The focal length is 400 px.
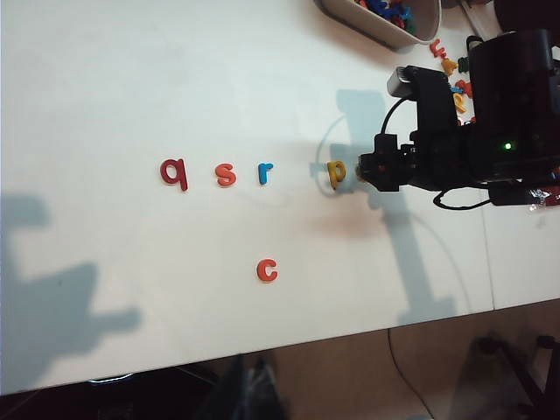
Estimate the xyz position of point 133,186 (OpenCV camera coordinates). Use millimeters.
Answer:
(-146, -23, 378)

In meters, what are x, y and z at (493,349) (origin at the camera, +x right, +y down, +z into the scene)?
(0.826, 0.557, 1.605)

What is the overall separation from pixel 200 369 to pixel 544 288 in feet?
2.98

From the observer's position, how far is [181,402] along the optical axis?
3.545 feet

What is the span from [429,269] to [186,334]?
0.34 meters

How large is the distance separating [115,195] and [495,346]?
1.69m

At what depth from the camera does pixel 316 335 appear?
446mm

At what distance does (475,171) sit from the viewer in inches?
13.81

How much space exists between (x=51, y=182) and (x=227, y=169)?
0.16 meters

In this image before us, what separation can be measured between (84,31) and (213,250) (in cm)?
24.1

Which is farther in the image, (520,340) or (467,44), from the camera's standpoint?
(520,340)

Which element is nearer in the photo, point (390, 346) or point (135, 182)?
point (135, 182)

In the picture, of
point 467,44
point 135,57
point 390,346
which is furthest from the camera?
point 390,346

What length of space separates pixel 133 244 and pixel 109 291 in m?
0.05

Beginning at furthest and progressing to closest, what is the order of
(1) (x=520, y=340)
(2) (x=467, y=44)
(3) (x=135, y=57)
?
(1) (x=520, y=340) > (2) (x=467, y=44) > (3) (x=135, y=57)

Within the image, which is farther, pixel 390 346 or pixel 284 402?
pixel 390 346

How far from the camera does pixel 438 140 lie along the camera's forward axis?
1.238 feet

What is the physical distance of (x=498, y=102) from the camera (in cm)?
31.6

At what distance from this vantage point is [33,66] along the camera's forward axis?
352mm

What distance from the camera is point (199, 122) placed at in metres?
0.42

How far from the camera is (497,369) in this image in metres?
1.62

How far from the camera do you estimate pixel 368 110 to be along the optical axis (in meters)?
0.54

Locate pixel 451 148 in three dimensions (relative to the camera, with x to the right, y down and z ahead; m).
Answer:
(0.152, -0.058, 0.371)
